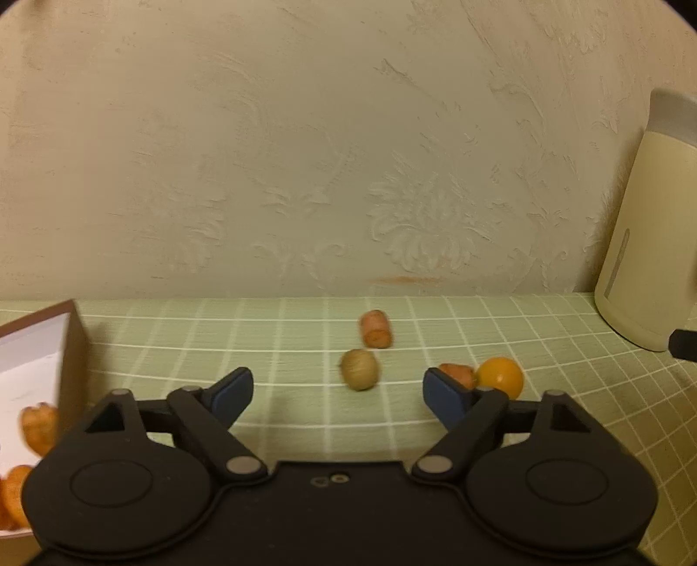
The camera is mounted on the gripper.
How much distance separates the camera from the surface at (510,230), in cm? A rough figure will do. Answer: about 30 centimetres
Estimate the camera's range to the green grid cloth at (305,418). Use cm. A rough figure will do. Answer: about 19 centimetres
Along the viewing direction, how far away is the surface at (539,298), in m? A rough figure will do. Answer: about 0.31 metres
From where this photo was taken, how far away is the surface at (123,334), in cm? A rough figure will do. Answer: about 24 centimetres
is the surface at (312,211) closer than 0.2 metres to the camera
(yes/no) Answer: no
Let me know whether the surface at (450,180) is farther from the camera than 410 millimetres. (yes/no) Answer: no
